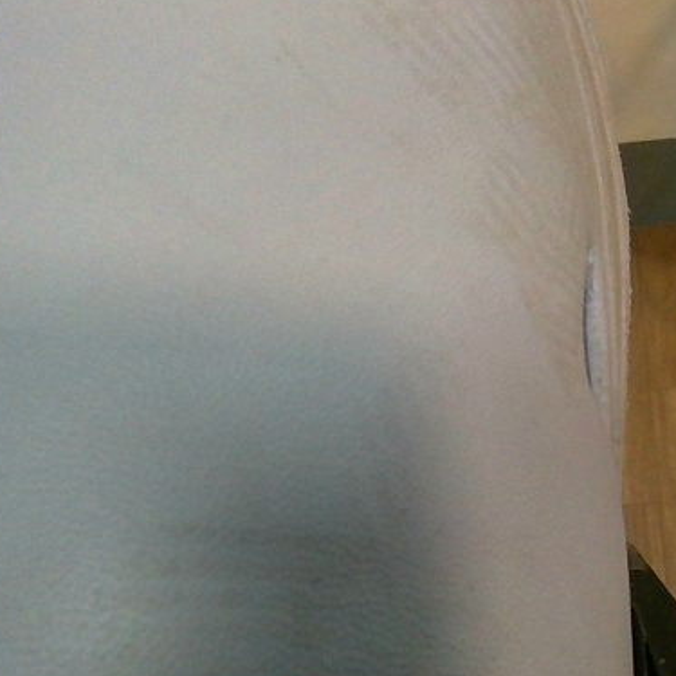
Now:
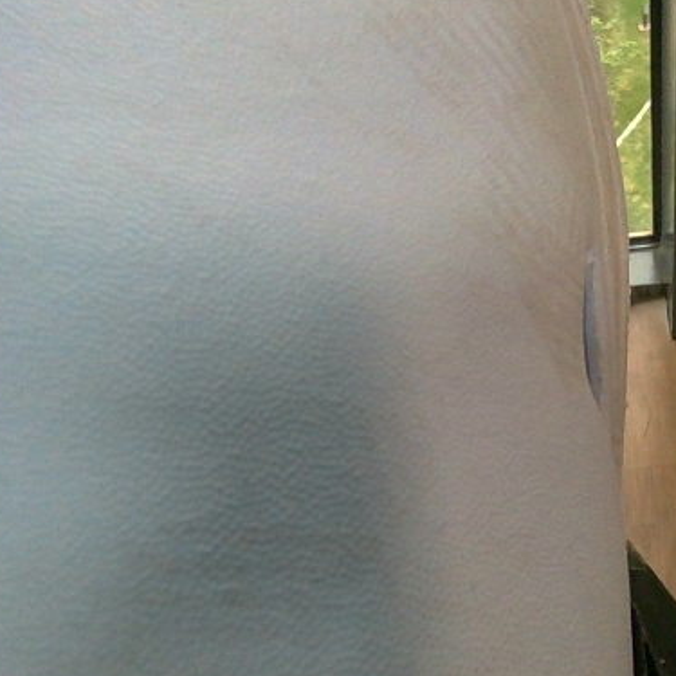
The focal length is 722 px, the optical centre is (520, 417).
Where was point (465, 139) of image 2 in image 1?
moved
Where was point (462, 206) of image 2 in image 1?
moved
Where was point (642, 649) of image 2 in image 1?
on the gripper
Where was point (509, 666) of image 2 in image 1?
moved
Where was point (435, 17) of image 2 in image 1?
moved
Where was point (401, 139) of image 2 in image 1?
moved
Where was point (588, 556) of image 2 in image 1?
on the gripper
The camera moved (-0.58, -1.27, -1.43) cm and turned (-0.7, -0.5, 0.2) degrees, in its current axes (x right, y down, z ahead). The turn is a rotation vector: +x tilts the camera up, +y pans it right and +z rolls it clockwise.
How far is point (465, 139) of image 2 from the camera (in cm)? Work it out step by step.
Same point in image 1: it moved, so can't triangulate
Estimated depth ≈ 6.2 cm
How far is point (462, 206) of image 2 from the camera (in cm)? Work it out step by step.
Same point in image 1: it moved, so can't triangulate
Estimated depth ≈ 6.1 cm
